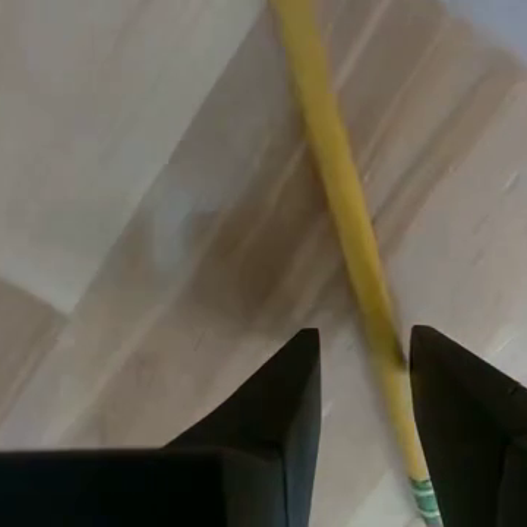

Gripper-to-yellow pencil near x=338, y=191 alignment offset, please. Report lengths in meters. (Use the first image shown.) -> 0.006 m to the left and 0.034 m up
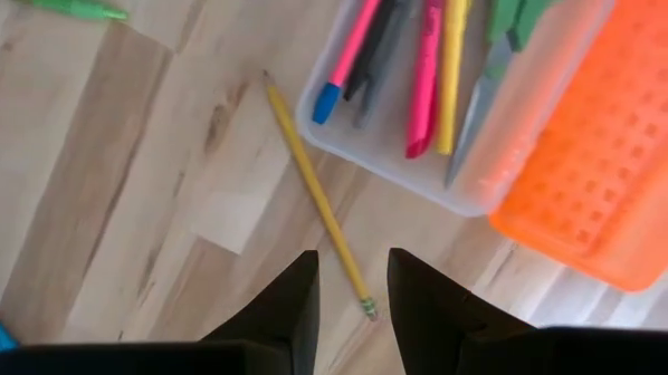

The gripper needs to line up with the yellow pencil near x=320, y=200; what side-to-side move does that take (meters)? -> 0.009 m to the left
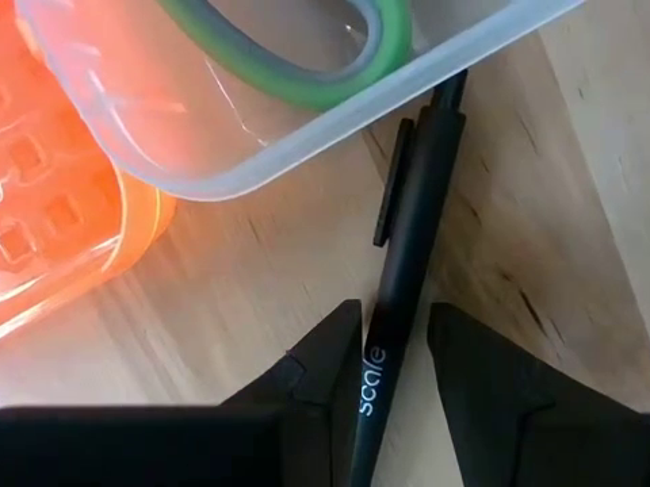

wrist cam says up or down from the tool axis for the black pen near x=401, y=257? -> Up
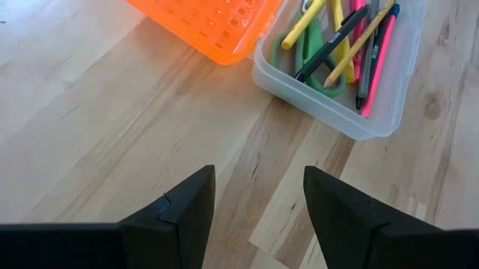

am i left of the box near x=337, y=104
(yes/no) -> Yes
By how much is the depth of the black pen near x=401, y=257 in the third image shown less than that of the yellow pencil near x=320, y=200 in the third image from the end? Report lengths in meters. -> 0.149 m
